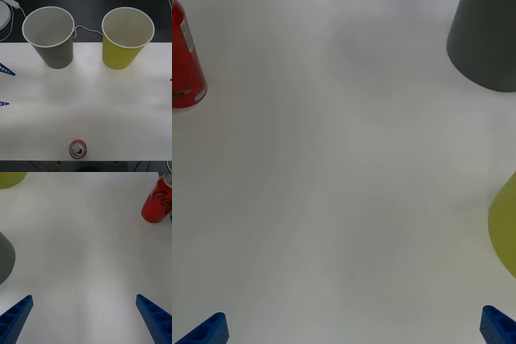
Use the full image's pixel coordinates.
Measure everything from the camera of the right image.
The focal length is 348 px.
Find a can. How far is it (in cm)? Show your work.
Pixel: (174, 46)
Edges: (177, 1), (177, 108)
Apparent size = 108 − 1 = 107 px
Physical size ≈ 11.8 cm
Distance = focal length × physical size ÷ apparent size = 348 × 11.8 ÷ 107 = 38.4 cm
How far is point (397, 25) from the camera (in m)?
0.58
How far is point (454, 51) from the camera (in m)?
0.54
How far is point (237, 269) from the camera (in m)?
0.35
